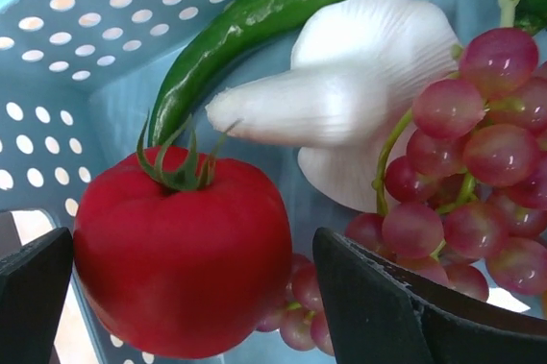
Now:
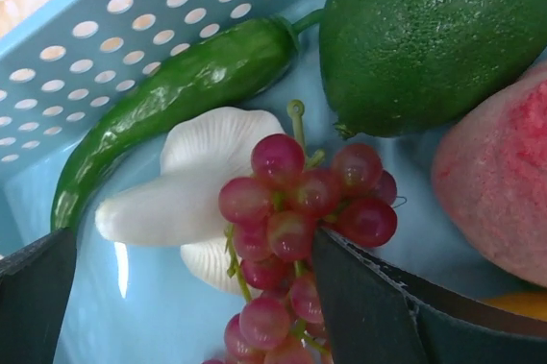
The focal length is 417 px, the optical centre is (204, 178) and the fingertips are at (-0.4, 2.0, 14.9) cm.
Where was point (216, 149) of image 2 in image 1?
[365, 42]
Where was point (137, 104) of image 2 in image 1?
out of view
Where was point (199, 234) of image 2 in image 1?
[336, 138]
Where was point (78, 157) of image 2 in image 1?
[188, 58]
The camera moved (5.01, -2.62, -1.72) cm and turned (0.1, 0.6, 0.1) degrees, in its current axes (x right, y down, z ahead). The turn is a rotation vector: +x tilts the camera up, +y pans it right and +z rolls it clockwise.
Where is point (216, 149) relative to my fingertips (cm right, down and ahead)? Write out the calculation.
Same point in image 1: (365, 42)
Lens distortion: small
Corrected for the turn = (365, 42) rotated by (-0.1, -0.6, -0.1) degrees = (360, 43)
Shift in x = 360 - 216 = 144 px
Pixels from centre = 360 - 204 = 156 px
Depth = (focal length × move right - pixels from centre × move ahead) / shift = (417 × 5.01 - 156 × (-1.72)) / 144 = (2089.17 - (-268.32)) / 144 = 2357.49 / 144 = 16.4 cm
Right of the camera = (x - centre x) × depth / focal length = (216 - 204) × 16.4 / 417 = 0.5 cm
Down from the camera = (y - centre y) × depth / focal length = (149 - 178) × 16.4 / 417 = -1.1 cm
From the fingertips = (right, down, depth) - fingertips = (0.5, -1.1, 16.4) - (-0.4, 2.0, 14.9) = (0.9, -3.1, 1.5) cm
If I closed now, would that point be between the fingertips? no
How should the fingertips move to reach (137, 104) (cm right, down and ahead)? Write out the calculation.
Same point in image 1: out of view, so can't triangulate
Depth ≈ 18.3 cm
Right of the camera = (x - centre x) × depth / focal length = (137 - 204) × 18.3 / 417 = -2.9 cm
Down from the camera = (y - centre y) × depth / focal length = (104 - 178) × 18.3 / 417 = -3.2 cm
From the fingertips = (right, down, depth) - fingertips = (-2.9, -3.2, 18.3) - (-0.4, 2.0, 14.9) = (-2.5, -5.2, 3.4) cm
If I closed now, would that point be between the fingertips? no
